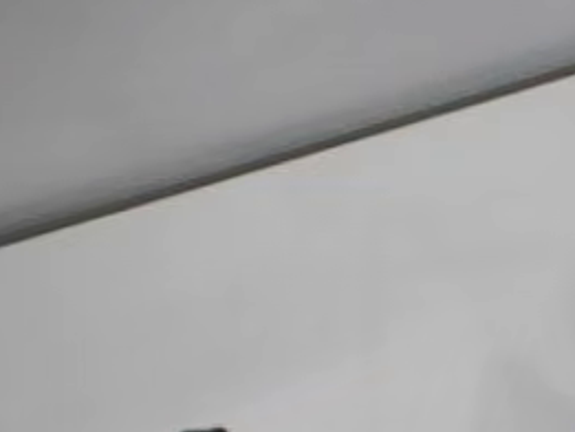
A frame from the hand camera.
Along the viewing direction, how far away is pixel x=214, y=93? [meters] 0.280 meters
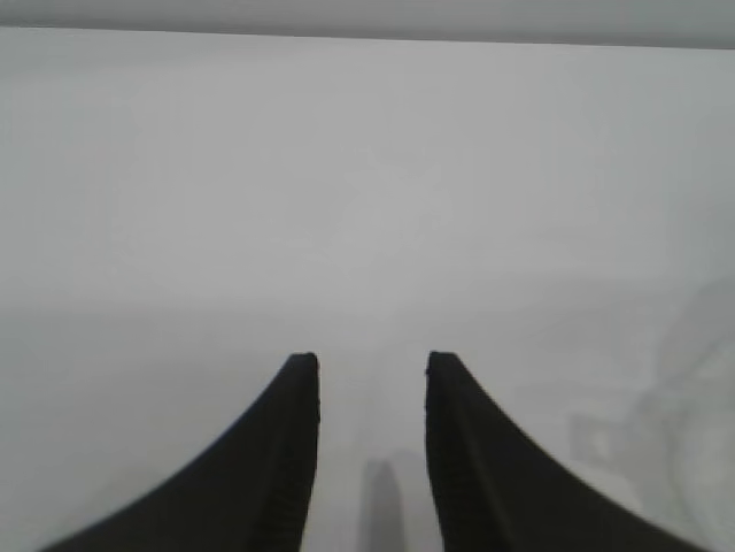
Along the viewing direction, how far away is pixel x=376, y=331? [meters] 0.215 meters
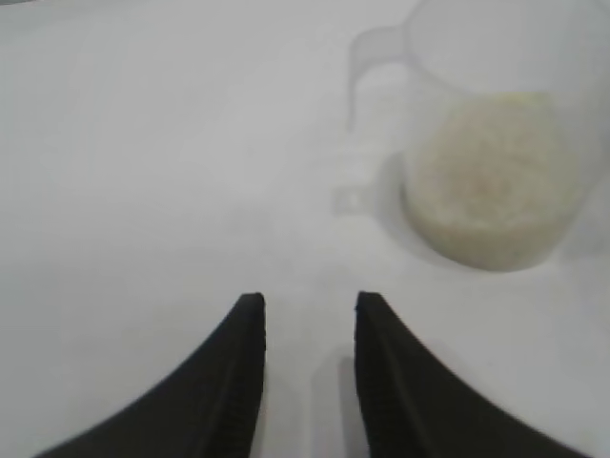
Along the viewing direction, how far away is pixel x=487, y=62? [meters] 0.274 meters
